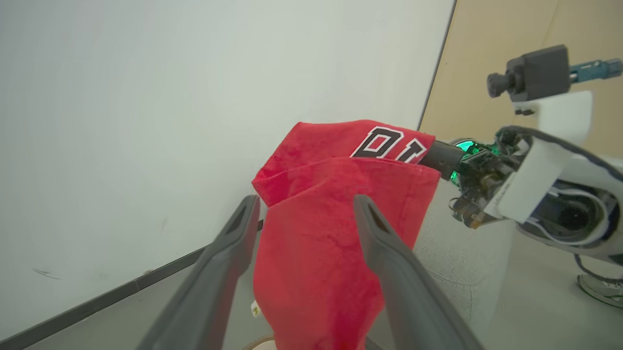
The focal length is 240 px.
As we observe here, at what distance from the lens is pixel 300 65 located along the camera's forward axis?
801 millimetres

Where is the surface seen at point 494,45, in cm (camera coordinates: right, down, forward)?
(110.4, -73.4, 138.4)

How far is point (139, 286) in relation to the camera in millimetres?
653

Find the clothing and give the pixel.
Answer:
(340, 170)

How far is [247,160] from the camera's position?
0.789 m

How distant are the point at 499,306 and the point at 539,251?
1.565 ft

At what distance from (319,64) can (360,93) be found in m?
0.345

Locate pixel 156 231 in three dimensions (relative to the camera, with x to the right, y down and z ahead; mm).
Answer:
(-427, 176, 641)

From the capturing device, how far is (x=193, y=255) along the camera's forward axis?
75.6cm

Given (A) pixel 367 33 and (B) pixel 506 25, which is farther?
(B) pixel 506 25

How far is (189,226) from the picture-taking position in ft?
2.341

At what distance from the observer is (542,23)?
121.9 centimetres

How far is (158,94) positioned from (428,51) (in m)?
1.590

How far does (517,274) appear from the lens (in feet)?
2.813

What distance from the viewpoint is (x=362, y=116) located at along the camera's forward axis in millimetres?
1238

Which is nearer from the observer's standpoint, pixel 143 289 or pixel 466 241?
pixel 466 241

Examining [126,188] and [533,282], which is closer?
[126,188]

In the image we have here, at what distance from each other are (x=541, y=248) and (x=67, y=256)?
5.439 feet
